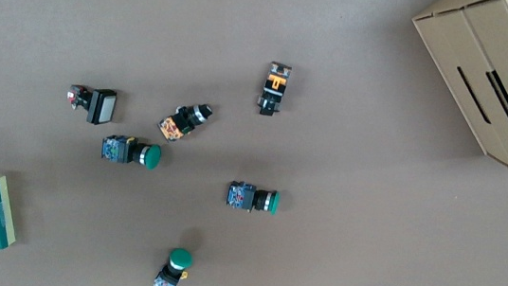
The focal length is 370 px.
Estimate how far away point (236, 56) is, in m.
0.531
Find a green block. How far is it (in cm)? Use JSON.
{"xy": [4, 221], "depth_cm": 59.1}
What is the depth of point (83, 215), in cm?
60.8
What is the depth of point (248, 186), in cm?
57.7
